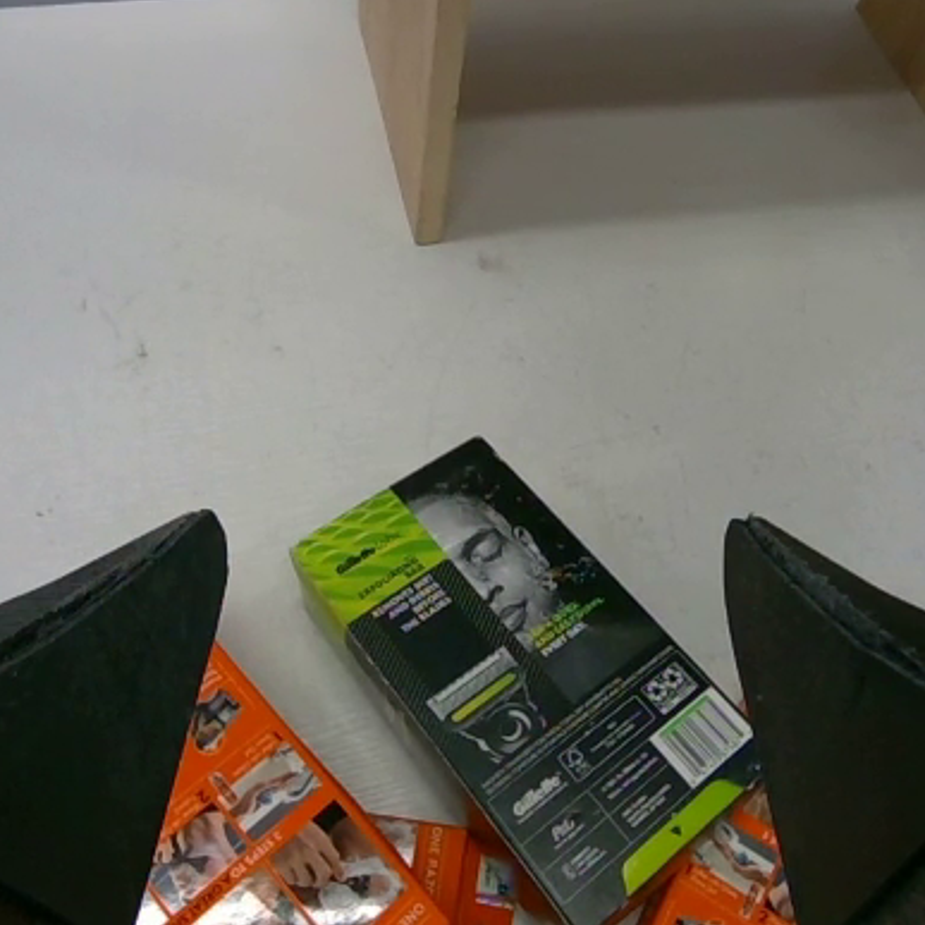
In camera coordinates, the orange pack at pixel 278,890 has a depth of 12.3 inches.
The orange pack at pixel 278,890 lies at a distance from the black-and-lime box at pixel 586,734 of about 4.6 inches.
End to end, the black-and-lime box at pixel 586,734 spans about 6.9 inches.
